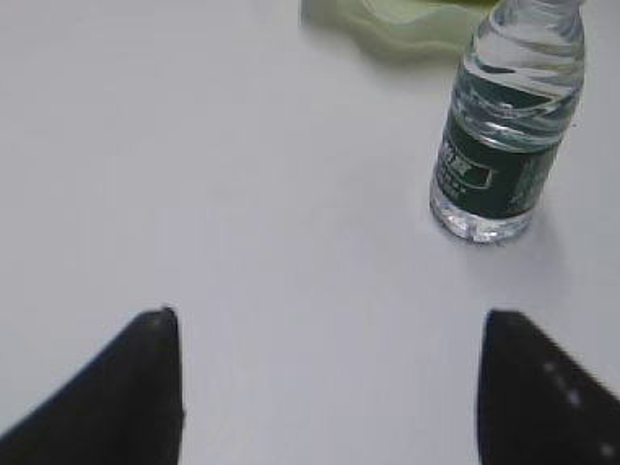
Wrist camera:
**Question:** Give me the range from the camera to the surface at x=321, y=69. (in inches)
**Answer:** 20.5 in

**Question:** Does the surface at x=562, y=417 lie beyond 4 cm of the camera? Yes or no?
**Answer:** Yes

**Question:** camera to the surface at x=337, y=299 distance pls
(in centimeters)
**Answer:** 41.2 cm

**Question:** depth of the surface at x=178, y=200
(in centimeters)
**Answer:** 44.6 cm

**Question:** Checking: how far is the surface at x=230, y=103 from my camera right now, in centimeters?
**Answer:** 49.7 cm

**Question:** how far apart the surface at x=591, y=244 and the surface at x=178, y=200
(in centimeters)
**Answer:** 22.9 cm

